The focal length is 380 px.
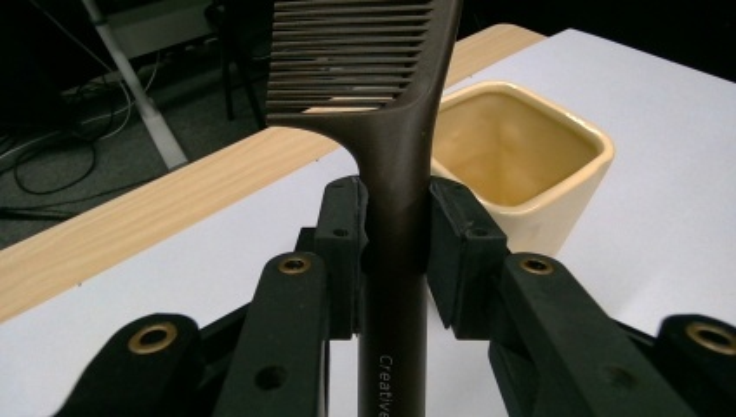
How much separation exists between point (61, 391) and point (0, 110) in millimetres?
1442

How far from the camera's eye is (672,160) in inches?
12.56

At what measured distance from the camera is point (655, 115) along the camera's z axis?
0.361 m

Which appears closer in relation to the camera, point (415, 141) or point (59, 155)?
point (415, 141)

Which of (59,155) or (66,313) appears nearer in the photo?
(66,313)

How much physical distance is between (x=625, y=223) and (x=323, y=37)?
0.904ft

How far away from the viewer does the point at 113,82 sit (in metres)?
1.595

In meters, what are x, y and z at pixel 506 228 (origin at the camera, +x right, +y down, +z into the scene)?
(0.055, 0.008, 0.152)

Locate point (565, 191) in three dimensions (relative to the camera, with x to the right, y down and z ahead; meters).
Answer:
(0.080, -0.007, 0.153)

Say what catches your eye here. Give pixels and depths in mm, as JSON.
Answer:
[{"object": "dark brown comb", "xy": [382, 112], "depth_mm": 95}, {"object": "cup", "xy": [528, 164], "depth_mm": 221}]

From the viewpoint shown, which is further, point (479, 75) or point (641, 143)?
point (479, 75)

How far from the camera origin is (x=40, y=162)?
4.458 ft

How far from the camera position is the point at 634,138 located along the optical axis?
33.9cm

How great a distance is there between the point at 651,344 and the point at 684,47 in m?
1.190

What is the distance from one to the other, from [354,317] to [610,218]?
270mm

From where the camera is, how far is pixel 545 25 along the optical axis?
1.212m

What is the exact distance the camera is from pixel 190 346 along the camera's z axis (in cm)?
5.8

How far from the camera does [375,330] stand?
100 millimetres
